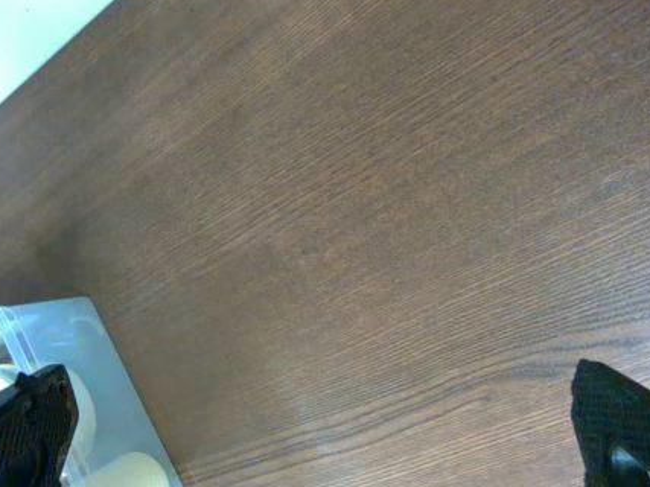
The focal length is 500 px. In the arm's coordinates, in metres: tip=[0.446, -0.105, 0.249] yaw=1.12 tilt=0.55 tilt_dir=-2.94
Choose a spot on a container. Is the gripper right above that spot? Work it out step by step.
Container: at (23, 337)
Spot straight below the gripper: (445, 262)
Gap right in the image ~ -0.290 m
Gap up in the image ~ -0.059 m
Image right, in the arm's axes = (cos(yaw), sin(yaw)) = (cos(1.12), sin(1.12)) = (0.436, 0.900)
Image up, in the arm's axes = (-sin(yaw), cos(yaw)) = (-0.900, 0.436)
Move = gap right * image right + gap up * image up = -0.290 * (0.436, 0.900) + (-0.059) * (-0.900, 0.436) = (-0.073, -0.287) m
Target = tip + move = (0.446, -0.105) + (-0.073, -0.287) = (0.373, -0.392) m
Distance to move = sqrt((-0.073)**2 + (-0.287)**2) = 0.296 m
Lined up (within 0.02 m)? 0.296 >= 0.02, so no
